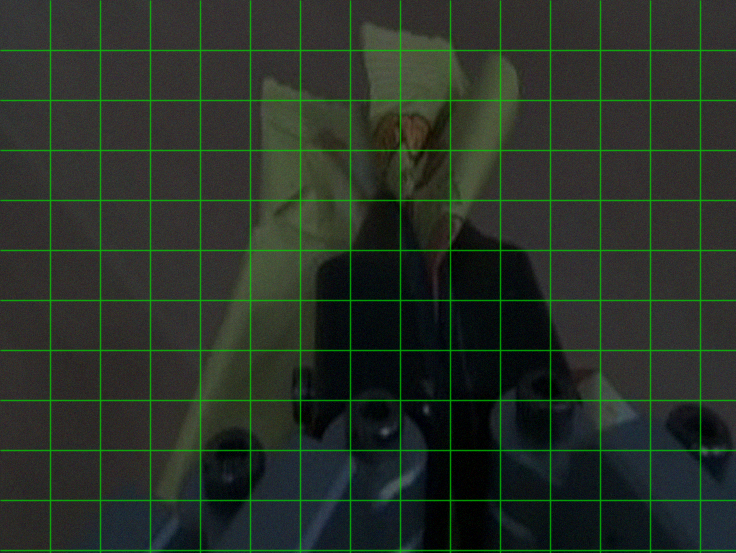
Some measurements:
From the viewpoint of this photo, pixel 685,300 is 30.4cm away.
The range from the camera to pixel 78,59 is 33.7cm.
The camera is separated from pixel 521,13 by 36.6cm.
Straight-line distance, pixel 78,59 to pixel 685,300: 29.6cm.
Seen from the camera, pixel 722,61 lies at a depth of 36.1cm.
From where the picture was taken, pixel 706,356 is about 29.4cm away.
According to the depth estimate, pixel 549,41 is 36.0cm from the camera.
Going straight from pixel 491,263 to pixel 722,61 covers 30.1cm.
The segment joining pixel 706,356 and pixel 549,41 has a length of 14.1cm.
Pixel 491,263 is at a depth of 12.0cm.
